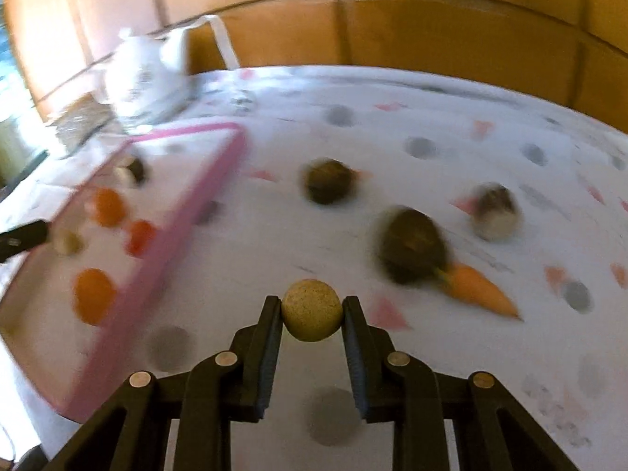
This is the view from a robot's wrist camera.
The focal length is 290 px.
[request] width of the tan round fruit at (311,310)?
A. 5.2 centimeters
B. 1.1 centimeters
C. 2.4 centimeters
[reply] C
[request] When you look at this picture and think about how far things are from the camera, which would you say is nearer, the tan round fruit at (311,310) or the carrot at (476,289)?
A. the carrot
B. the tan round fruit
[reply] B
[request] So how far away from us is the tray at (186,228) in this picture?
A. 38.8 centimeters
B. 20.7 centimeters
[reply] B
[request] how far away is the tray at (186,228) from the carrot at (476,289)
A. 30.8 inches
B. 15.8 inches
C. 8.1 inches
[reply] C
